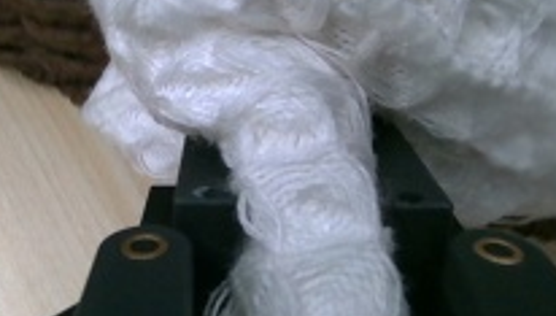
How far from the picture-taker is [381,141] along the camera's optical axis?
3.58 inches

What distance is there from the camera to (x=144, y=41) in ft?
0.27

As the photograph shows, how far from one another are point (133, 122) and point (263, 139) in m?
0.03

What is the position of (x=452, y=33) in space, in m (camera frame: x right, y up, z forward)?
(0.022, 0.016, 0.076)

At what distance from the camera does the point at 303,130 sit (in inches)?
3.03

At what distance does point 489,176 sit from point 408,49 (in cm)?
2.8

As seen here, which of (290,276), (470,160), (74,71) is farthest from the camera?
(74,71)

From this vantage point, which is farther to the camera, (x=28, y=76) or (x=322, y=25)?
(x=28, y=76)

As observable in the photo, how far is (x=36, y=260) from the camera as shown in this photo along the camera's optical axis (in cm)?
14.7

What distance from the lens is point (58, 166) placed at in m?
0.16

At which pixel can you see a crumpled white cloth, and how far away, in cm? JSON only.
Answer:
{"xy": [306, 98], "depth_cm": 7.8}

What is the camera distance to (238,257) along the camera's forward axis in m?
0.08

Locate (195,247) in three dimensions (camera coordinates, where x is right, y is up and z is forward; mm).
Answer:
(-11, -12, 78)

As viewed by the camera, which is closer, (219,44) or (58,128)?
(219,44)

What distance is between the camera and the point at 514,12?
74 millimetres

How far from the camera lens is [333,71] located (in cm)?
8.1

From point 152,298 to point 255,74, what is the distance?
3.3cm
